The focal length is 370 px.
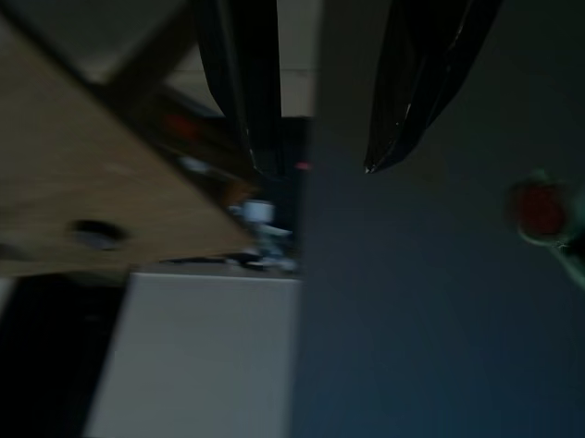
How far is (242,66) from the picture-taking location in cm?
6.9

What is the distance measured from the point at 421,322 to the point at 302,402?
14.0cm

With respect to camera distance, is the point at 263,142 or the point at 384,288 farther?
the point at 384,288

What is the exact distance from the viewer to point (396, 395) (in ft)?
1.124

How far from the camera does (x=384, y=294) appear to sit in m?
0.390

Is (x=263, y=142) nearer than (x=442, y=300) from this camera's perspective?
Yes

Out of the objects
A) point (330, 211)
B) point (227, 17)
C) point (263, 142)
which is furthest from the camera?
point (330, 211)

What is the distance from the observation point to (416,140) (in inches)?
3.36

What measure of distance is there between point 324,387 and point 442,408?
107 mm

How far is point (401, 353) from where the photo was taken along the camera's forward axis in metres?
0.360

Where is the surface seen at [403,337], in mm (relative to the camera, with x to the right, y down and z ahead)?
(109, 117, 368)

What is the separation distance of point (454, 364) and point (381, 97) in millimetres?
338

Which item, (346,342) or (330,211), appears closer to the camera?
(346,342)

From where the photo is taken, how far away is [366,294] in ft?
1.283

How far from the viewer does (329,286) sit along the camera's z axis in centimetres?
39.7

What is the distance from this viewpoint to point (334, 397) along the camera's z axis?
34.3 cm

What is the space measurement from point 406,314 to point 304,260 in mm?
120

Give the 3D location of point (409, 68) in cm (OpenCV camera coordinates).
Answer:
(2.3, -2.9, 7.4)

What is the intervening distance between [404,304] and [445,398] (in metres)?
0.092

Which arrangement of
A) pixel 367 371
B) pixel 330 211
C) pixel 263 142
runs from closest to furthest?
1. pixel 263 142
2. pixel 367 371
3. pixel 330 211

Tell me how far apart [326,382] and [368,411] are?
0.045 meters

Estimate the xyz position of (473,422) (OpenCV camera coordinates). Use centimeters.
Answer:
(15.9, 18.0, 32.7)

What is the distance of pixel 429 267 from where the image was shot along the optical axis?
1.319 feet
